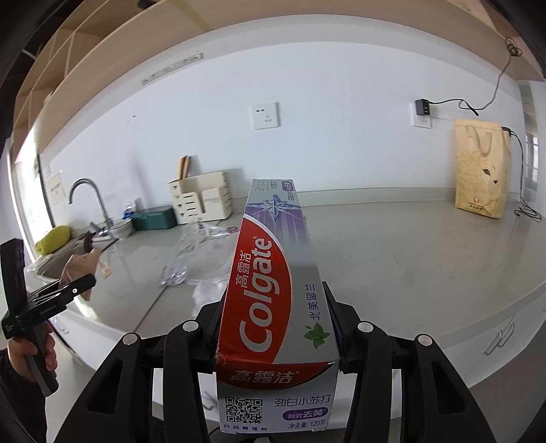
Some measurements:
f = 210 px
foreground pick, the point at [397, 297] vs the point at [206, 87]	the point at [397, 297]
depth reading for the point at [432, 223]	0.51 meters
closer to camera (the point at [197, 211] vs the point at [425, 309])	the point at [425, 309]
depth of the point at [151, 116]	0.66 meters
